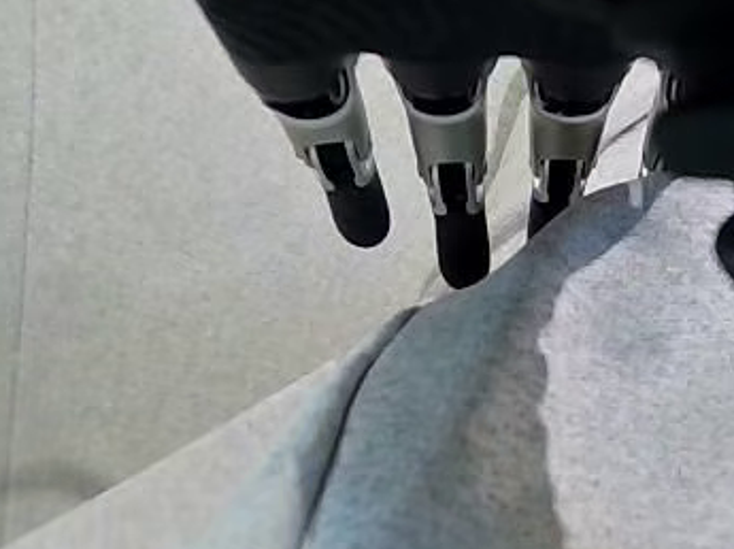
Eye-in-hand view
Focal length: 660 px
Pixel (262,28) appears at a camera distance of 8.2 cm.
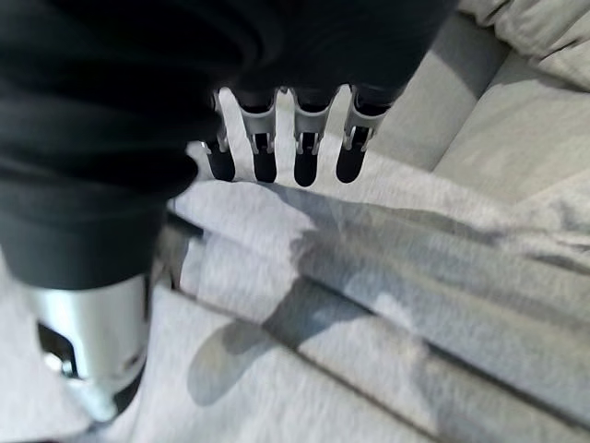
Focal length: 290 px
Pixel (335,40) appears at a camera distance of 6.4 cm.
